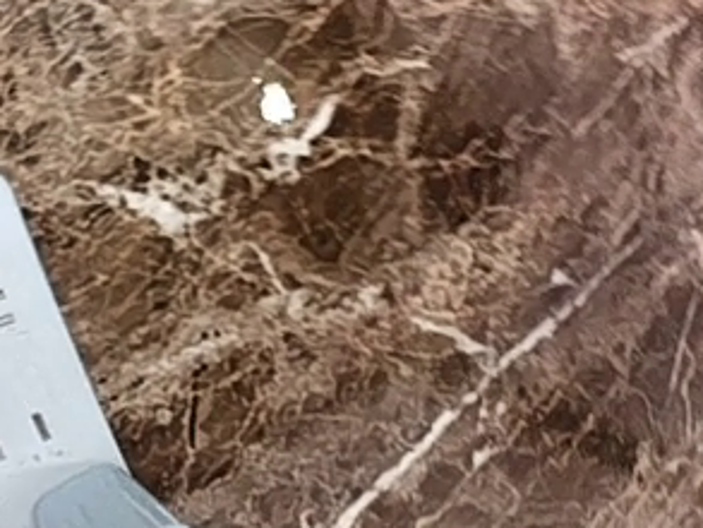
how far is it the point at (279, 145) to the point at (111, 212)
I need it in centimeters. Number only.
5.3

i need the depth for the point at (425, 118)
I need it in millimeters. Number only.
258

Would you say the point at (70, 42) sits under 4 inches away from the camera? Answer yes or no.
no

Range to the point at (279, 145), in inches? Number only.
9.3

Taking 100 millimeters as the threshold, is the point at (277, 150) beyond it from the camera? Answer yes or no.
yes

